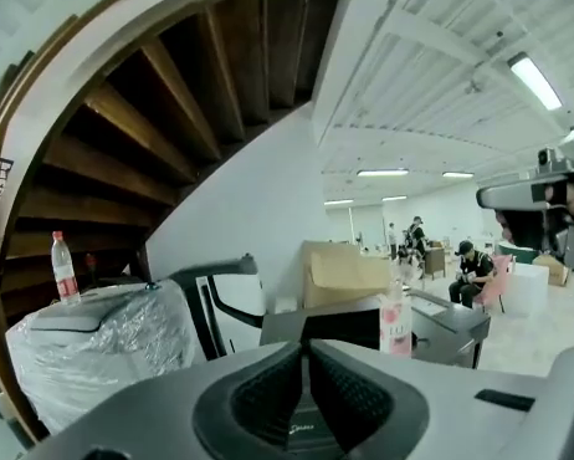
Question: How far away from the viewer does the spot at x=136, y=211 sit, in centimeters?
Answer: 124.2 cm

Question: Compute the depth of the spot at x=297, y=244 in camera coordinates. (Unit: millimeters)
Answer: 1683 mm

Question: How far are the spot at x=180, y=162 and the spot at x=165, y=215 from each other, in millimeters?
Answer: 528 mm

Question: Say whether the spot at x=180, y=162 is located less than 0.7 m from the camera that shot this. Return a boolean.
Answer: false

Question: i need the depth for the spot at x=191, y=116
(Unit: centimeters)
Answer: 93.2 cm

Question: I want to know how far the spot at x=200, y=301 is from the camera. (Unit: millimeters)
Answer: 1046 mm

